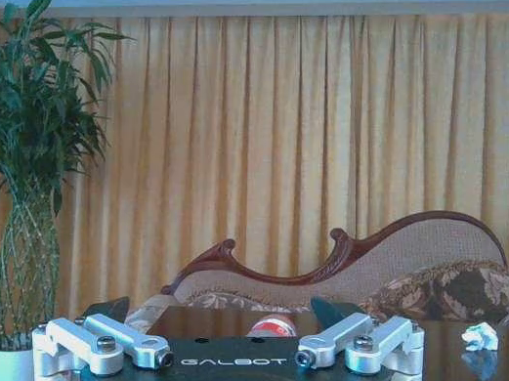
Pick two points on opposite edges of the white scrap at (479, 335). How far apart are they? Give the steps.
True size ≈ 4.2 cm
Opposite edges: (479, 323), (480, 350)
Size in pixels = √((480 − 479)² + (350 − 323)²) = 27 px
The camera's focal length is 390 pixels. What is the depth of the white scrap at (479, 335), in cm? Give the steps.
Depth = focal length × true size ÷ size in pixels = 390 × 4.2 ÷ 27 = 60.7 cm
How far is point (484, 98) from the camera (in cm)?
240.9
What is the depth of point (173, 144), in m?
2.565
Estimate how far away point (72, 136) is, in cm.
200.0
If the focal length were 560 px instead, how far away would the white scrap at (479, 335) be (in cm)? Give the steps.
Depth = focal length × true size ÷ size in pixels = 560 × 4.2 ÷ 27 = 87.1 cm
